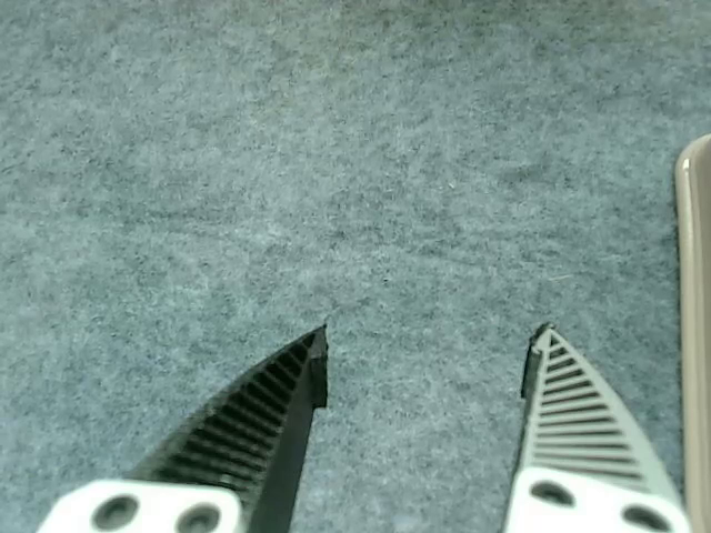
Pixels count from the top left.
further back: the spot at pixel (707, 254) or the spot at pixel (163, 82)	the spot at pixel (163, 82)
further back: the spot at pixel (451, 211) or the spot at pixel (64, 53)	the spot at pixel (64, 53)
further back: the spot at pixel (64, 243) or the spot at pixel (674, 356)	the spot at pixel (64, 243)
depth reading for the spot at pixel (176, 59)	22.2 centimetres
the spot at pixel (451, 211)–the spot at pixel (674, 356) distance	8.4 centimetres
